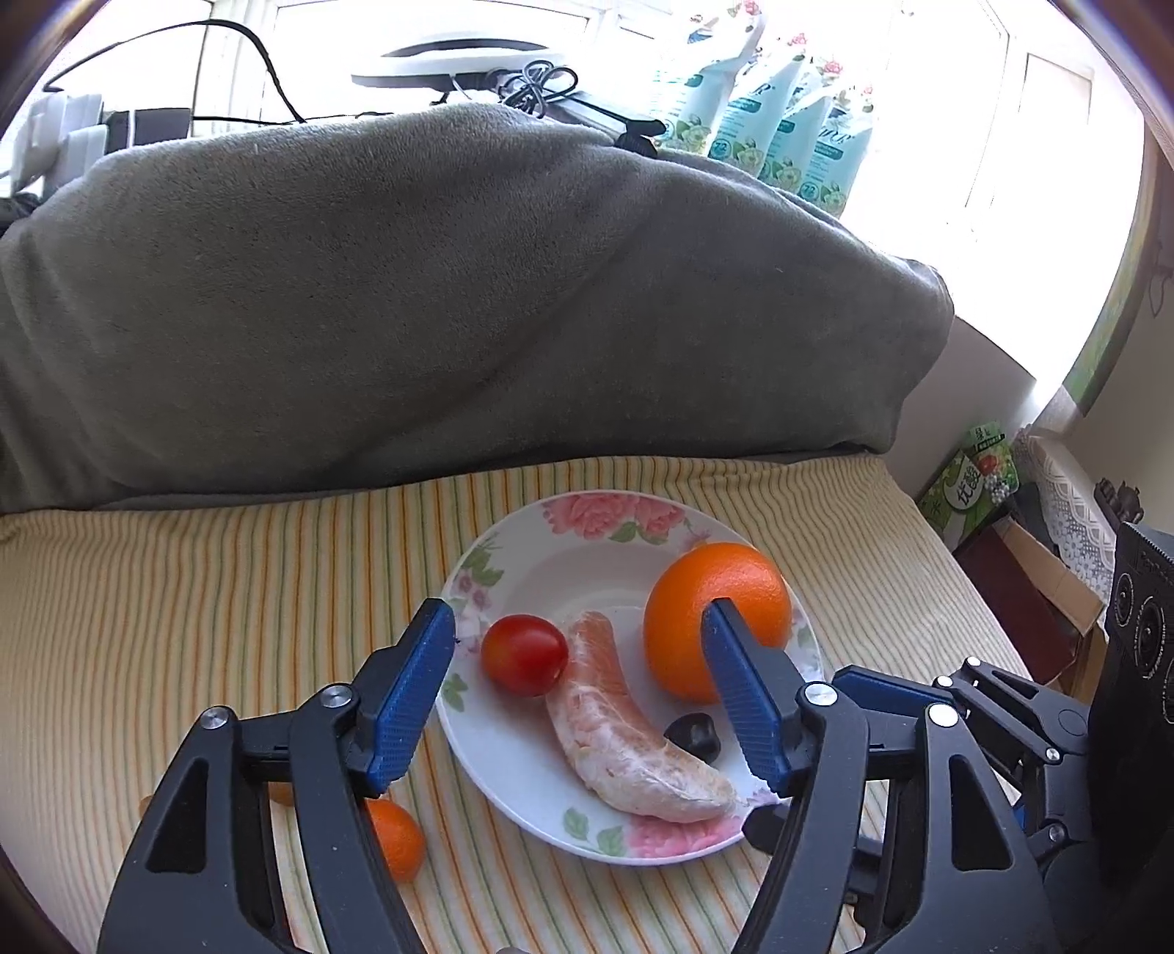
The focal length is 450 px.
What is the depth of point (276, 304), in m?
0.139
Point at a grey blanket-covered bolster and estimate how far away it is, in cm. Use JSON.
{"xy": [446, 289], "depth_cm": 16.7}
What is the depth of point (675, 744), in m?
0.162
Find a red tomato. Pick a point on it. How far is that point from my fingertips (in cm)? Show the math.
Where the fingertips would meet: at (577, 605), depth: about 13.1 cm
Red tomato: at (523, 650), depth: about 15.7 cm
Ahead = object depth - fingertip depth = 15.7 - 13.1 = 2.6 cm
Right of the fingertips: about -2.0 cm
Down from the fingertips: about 2.5 cm
Straight-line distance = sqrt(ahead^2 + right^2 + down^2) = sqrt(2.6^2 + (-2.0)^2 + 2.5^2) = 4.1 cm
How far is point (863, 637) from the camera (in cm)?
23.9
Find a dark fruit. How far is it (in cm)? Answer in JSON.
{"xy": [695, 733], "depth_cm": 16.2}
